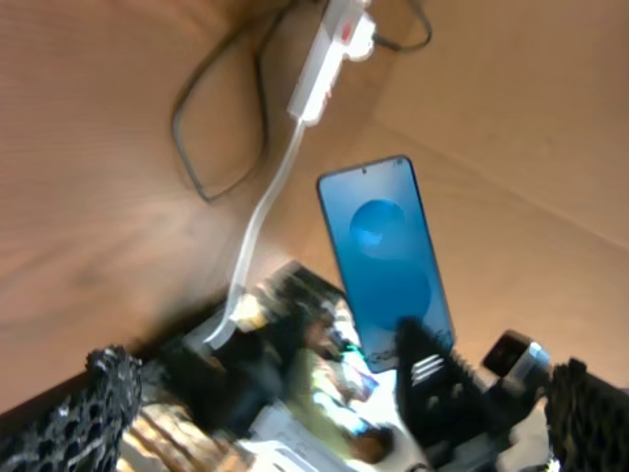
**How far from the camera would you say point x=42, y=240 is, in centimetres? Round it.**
around 32 centimetres

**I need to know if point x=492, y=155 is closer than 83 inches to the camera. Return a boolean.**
true

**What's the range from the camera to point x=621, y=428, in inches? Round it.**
around 3 inches

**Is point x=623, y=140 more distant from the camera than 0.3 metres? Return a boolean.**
true

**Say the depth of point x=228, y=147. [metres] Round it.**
around 0.49 metres

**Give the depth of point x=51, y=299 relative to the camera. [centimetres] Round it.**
around 36 centimetres

